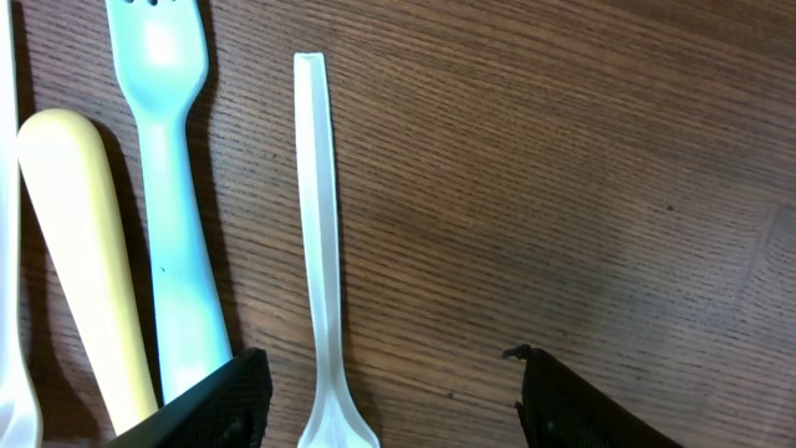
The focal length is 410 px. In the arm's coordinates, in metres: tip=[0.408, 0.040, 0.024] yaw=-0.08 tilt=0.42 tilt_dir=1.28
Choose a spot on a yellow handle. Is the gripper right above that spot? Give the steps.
Yellow handle: at (59, 142)
Where the gripper would land: (385, 323)
Offset right in the image ≈ -0.093 m
Offset up in the image ≈ 0.055 m
Image right, in the arm's axes = (cos(yaw), sin(yaw)) = (cos(-0.08), sin(-0.08)) = (0.997, -0.080)
Image up, in the arm's axes = (-sin(yaw), cos(yaw)) = (0.080, 0.997)
Move = offset right × image right + offset up × image up = -0.093 × (0.997, -0.080) + 0.055 × (0.080, 0.997) = (-0.088, 0.062) m
Goal = tip + move = (0.408, 0.040) + (-0.088, 0.062) = (0.320, 0.102) m
Distance to move = √((-0.088)² + 0.062²) = 0.108 m
Lined up (within 0.02 m)? 0.108 ≥ 0.02, so no
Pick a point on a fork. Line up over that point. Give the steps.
Fork: at (158, 44)
Where the gripper would land: (385, 323)
Offset right in the image ≈ -0.067 m
Offset up in the image ≈ 0.084 m
Image right, in the arm's axes = (cos(yaw), sin(yaw)) = (cos(-0.08), sin(-0.08)) = (0.997, -0.080)
Image up, in the arm's axes = (-sin(yaw), cos(yaw)) = (0.080, 0.997)
Move = offset right × image right + offset up × image up = -0.067 × (0.997, -0.080) + 0.084 × (0.080, 0.997) = (-0.060, 0.089) m
Goal = tip + move = (0.408, 0.040) + (-0.060, 0.089) = (0.348, 0.129) m
Distance to move = √((-0.060)² + 0.089²) = 0.107 m
Lined up before moving (within 0.02 m)? 0.107 ≥ 0.02, so no
